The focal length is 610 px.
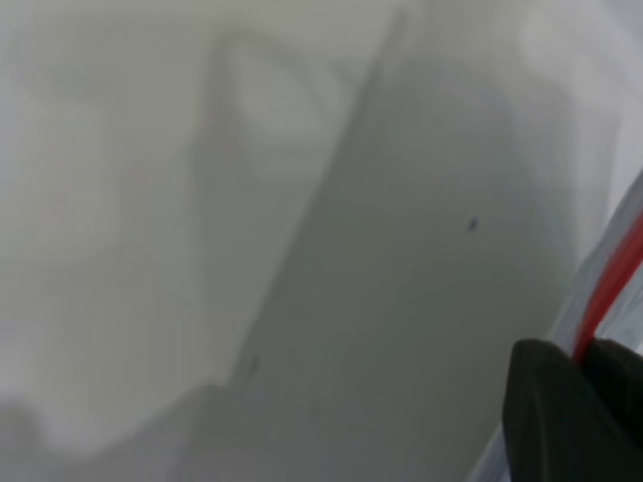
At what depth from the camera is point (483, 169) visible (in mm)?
302

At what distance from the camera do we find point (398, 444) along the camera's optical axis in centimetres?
24.3

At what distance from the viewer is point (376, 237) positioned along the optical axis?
0.26 meters

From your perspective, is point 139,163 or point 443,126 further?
point 443,126

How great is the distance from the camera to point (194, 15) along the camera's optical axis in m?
0.23

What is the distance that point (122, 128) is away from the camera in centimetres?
20.4

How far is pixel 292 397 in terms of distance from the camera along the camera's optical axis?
0.724ft

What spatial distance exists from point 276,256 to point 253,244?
0.40 inches

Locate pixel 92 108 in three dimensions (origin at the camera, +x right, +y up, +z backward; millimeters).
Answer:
(-76, 45, -199)

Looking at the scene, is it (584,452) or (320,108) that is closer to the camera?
(584,452)

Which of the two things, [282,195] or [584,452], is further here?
[282,195]

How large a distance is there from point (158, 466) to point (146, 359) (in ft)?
0.11

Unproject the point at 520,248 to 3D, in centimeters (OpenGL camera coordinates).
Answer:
(9.5, 0.0, -30.3)

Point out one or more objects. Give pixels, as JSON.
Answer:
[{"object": "red zipper", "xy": [613, 286]}]

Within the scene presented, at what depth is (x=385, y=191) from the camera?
0.26 meters

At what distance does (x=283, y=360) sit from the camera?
0.22m

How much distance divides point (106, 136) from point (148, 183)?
19 mm

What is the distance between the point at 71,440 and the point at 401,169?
16.6 cm
